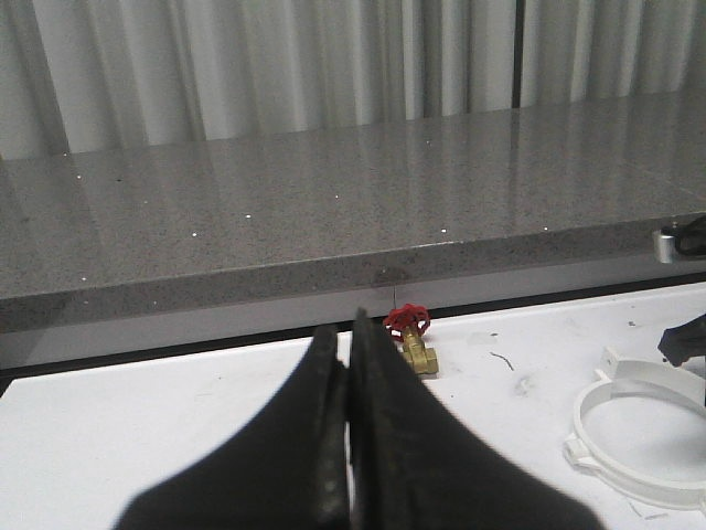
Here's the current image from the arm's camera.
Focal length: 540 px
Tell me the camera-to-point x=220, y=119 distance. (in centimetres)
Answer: 110.4 centimeters
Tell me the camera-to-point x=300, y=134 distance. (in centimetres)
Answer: 112.7 centimeters
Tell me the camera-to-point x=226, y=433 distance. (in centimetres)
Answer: 48.5 centimeters
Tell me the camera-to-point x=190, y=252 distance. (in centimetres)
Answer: 62.1 centimeters
